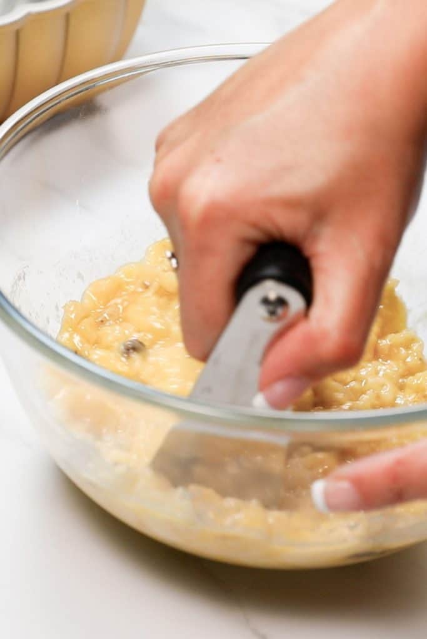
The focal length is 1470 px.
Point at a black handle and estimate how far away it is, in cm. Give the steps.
Position in the image: (277, 269)
Edge pixels: (243, 269), (311, 269)
Span in the image = 311 - 243 = 68 px
Actual span: about 2.2 cm
Distance from the camera = focal length * actual span / span in the image = 1470 * 2.2 / 68 = 47.6 cm
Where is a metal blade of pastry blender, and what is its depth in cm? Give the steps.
Position in the image: (238, 386)
Edge pixels: (211, 487), (282, 244)
Span in the image = sqrt((282 - 211)^2 + (487 - 244)^2) = 253 px
Actual span: about 8.7 cm
Distance from the camera = focal length * actual span / span in the image = 1470 * 8.7 / 253 = 50.5 cm
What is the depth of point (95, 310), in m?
0.646
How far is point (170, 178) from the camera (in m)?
0.503
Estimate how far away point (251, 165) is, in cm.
48.9
